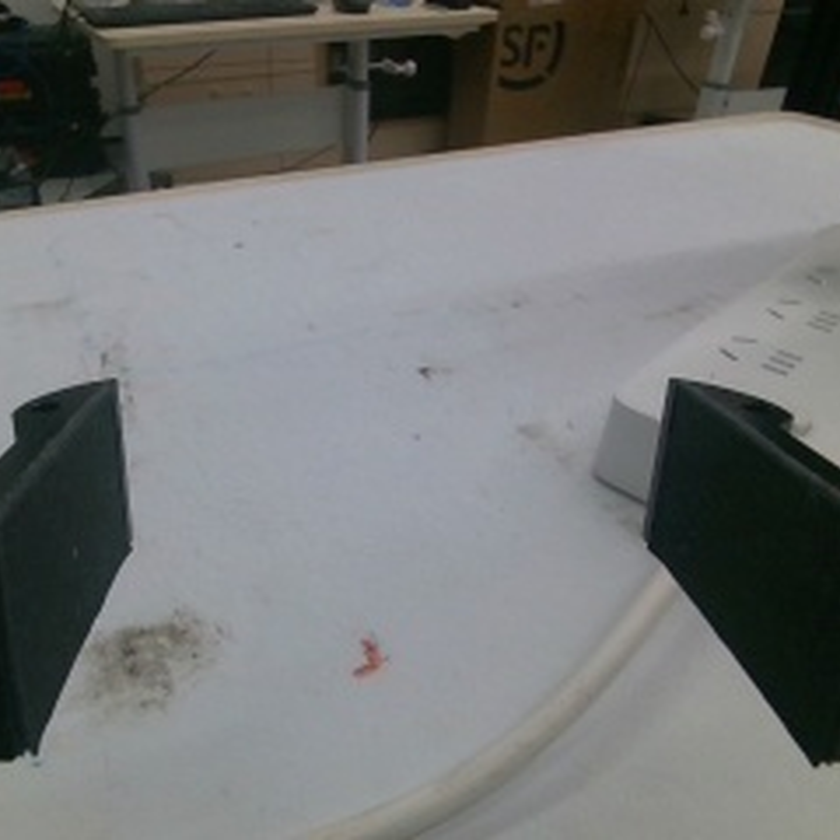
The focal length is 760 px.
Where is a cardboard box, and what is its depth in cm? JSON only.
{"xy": [540, 64], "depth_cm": 250.4}
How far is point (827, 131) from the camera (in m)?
0.600
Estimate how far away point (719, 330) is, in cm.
25.9
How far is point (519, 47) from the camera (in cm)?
245.8
